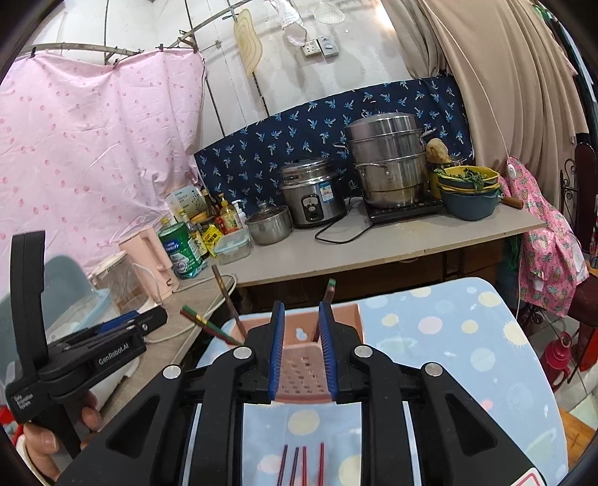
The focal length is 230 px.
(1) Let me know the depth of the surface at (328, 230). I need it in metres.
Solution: 0.867 metres.
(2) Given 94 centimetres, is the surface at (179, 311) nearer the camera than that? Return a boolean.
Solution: True
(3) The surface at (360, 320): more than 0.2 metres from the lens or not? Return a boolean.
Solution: True
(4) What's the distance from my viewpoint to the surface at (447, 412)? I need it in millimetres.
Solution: 44 millimetres.
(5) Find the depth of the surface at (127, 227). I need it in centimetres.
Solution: 71.0 centimetres.
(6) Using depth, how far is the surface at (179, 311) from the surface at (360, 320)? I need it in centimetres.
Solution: 52.7 centimetres.
